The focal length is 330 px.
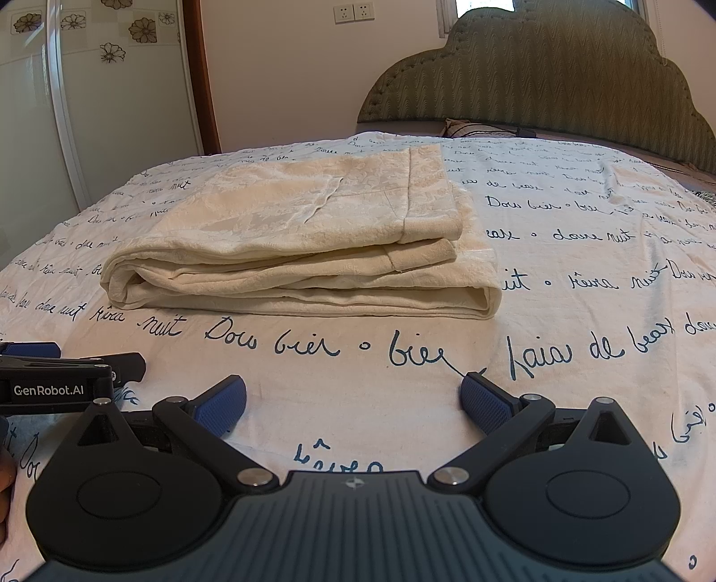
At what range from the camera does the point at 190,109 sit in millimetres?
1289

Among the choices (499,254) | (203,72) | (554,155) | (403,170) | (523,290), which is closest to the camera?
(523,290)

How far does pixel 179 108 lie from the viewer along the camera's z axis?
1.209 meters

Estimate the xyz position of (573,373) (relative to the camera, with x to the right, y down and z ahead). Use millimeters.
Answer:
(103, 35, 131)

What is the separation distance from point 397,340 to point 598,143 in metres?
1.608

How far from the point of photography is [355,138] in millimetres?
646

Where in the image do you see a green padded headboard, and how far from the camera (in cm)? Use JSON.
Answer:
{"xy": [537, 76], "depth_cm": 102.7}

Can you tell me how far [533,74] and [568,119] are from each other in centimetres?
25.8

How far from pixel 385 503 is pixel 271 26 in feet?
5.601

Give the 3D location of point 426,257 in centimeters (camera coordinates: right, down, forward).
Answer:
(3.7, -2.3, 17.2)

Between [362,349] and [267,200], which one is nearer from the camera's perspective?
[362,349]

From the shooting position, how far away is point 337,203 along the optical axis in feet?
0.797

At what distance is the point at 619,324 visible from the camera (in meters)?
0.150

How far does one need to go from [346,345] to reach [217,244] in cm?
9.3

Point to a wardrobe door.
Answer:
[90,90]

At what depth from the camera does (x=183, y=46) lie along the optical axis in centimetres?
108.7

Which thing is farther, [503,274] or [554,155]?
[554,155]

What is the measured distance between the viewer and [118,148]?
35.73 inches

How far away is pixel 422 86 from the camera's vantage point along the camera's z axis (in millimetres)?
1174
